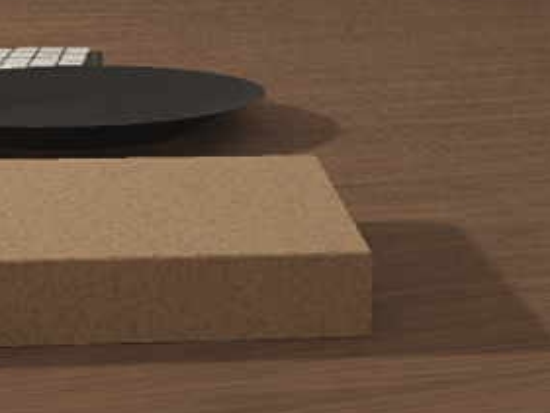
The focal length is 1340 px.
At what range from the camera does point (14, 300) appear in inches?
16.41

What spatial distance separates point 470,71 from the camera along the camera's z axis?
1.018 m

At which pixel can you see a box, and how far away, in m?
[24, 257], 0.416 m

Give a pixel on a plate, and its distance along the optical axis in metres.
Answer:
(69, 104), 0.838 metres

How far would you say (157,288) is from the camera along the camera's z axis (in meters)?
0.420

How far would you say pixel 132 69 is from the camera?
0.877 metres

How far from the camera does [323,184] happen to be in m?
0.514

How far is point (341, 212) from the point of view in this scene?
472mm

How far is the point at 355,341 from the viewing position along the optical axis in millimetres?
427

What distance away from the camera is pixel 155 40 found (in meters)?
1.202
